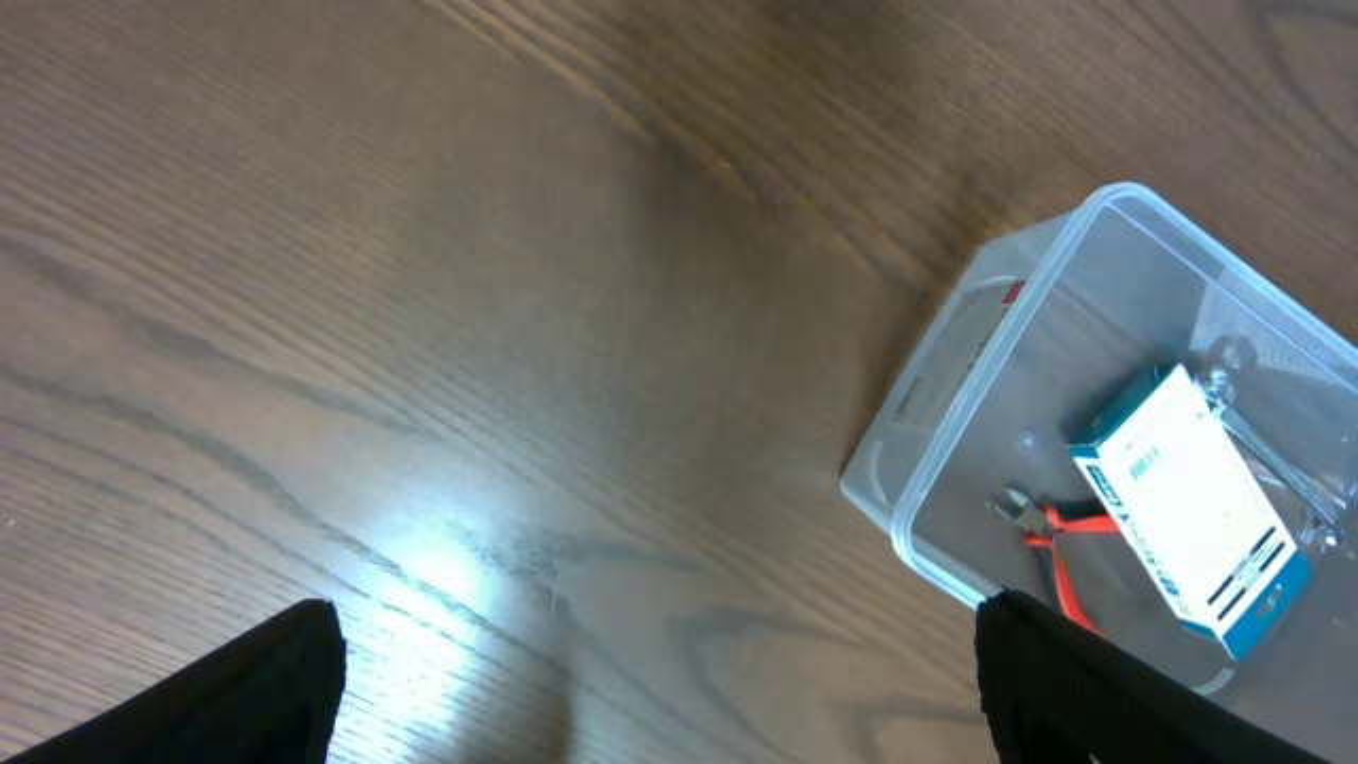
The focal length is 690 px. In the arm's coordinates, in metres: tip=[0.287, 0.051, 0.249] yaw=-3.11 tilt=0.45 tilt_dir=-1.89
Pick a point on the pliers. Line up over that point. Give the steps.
Pliers: pixel (1040, 521)
Where the gripper would land: (596, 430)
Offset right in the image ≈ 0.250 m
Offset up in the image ≈ -0.053 m
Image right, in the arm's axes = (cos(yaw), sin(yaw)) = (cos(-3.11), sin(-3.11)) = (-1.000, -0.032)
Image up, in the arm's axes = (-sin(yaw), cos(yaw)) = (0.032, -1.000)
Move = offset right · image right + offset up · image up = 0.250 · (-1.000, -0.032) + (-0.053) · (0.032, -1.000) = (-0.252, 0.045) m
New position = tip + move = (0.287, 0.051) + (-0.252, 0.045) = (0.035, 0.096) m
Length of the move = √((-0.252)² + 0.045²) = 0.256 m
Lined up already (within 0.02 m)? 0.256 ≥ 0.02, so no
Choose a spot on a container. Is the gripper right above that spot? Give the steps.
Container: pixel (1106, 293)
Where the gripper would land: (596, 430)
Offset right in the image ≈ 0.283 m
Offset up in the image ≈ 0.076 m
Image right, in the arm's axes = (cos(yaw), sin(yaw)) = (cos(-3.11), sin(-3.11)) = (-1.000, -0.032)
Image up, in the arm's axes = (-sin(yaw), cos(yaw)) = (0.032, -1.000)
Move = offset right · image right + offset up · image up = 0.283 · (-1.000, -0.032) + 0.076 · (0.032, -1.000) = (-0.281, -0.085) m
New position = tip + move = (0.287, 0.051) + (-0.281, -0.085) = (0.006, -0.034) m
Length of the move = √((-0.281)² + (-0.085)²) = 0.294 m
Lined up (within 0.02 m)? 0.294 ≥ 0.02, so no
